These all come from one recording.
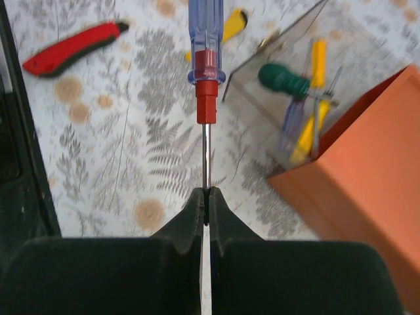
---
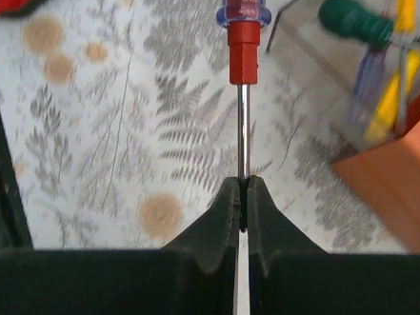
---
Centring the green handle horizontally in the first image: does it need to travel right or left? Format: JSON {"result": "left"}
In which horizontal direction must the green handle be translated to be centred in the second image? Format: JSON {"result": "left"}
